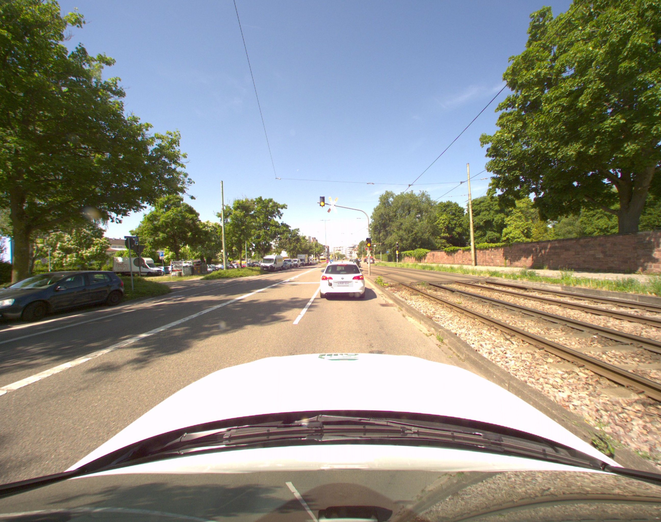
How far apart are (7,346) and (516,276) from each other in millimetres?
18158

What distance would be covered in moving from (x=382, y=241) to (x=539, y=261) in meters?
47.3

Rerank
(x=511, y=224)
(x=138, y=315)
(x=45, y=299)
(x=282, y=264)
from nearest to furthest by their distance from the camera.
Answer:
(x=138, y=315) < (x=45, y=299) < (x=282, y=264) < (x=511, y=224)

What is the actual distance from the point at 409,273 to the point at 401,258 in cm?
4020

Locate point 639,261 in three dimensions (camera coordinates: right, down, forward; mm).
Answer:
(14746, 113, 11974)

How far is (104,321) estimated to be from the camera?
7143mm

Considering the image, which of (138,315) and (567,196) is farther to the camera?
(567,196)

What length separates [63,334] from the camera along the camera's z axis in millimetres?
5717

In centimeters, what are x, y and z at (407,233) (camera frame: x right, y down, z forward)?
(1685, -596, 5786)

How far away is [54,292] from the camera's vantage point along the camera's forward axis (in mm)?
8358

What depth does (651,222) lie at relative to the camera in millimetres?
46610

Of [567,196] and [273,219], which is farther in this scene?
[273,219]

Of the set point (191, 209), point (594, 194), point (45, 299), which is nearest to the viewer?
point (45, 299)

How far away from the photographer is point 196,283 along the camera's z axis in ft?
68.7

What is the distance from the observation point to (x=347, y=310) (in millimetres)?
7353

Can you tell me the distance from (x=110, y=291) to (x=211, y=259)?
64.8 metres

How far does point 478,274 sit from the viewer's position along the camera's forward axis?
15.8 meters

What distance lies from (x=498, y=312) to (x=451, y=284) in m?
6.99

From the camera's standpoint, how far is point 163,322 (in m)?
6.41

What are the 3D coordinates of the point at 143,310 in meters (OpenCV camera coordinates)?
(-6.78, 1.77, 8.77)

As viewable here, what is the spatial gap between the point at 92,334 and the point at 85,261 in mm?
39721

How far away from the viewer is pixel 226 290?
13.9 m

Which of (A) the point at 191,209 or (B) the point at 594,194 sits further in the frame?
(A) the point at 191,209
